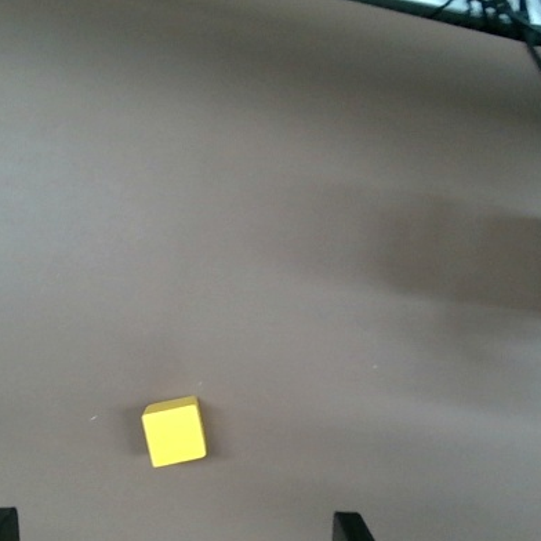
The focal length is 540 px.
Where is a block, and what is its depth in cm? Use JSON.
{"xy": [177, 431], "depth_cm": 48.0}
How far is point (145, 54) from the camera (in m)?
0.506
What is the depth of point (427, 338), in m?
0.525
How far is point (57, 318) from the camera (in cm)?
52.1
